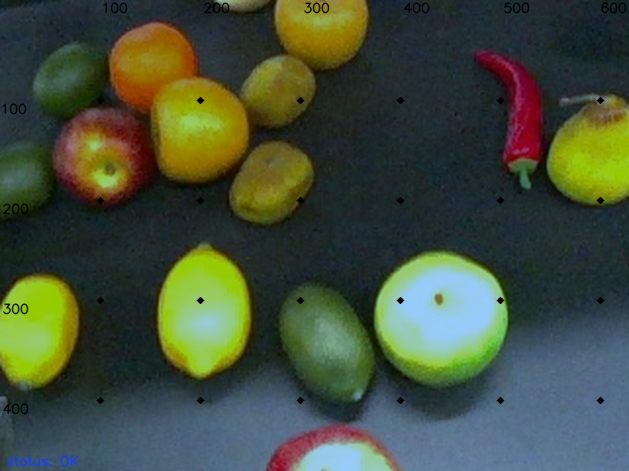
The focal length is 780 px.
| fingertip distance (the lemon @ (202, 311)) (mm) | 425 |
